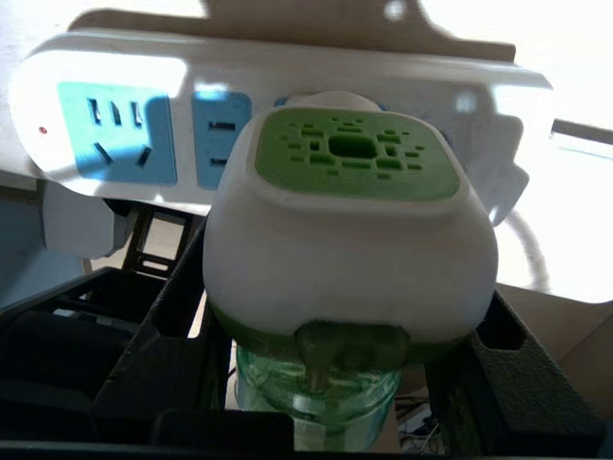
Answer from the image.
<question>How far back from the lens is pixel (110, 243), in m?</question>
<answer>About 0.986 m.</answer>
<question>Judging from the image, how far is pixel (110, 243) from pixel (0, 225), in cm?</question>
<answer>About 40.8 cm.</answer>
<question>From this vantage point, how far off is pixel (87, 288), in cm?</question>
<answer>About 63.0 cm.</answer>
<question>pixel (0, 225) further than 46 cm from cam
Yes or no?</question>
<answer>Yes.</answer>
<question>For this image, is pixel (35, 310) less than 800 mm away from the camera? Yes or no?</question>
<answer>Yes.</answer>
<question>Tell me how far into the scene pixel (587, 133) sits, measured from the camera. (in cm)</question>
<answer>About 16.2 cm.</answer>
